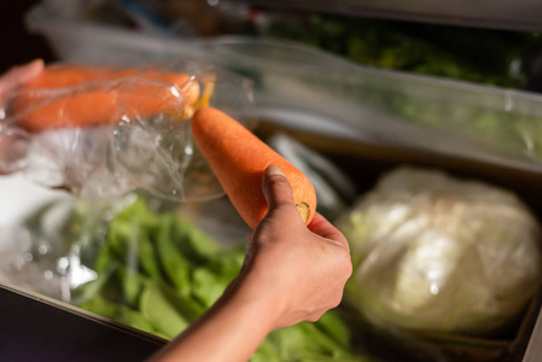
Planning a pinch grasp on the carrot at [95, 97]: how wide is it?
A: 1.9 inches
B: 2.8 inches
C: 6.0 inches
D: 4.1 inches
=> A
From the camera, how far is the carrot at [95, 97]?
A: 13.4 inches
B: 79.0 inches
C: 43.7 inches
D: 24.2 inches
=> D
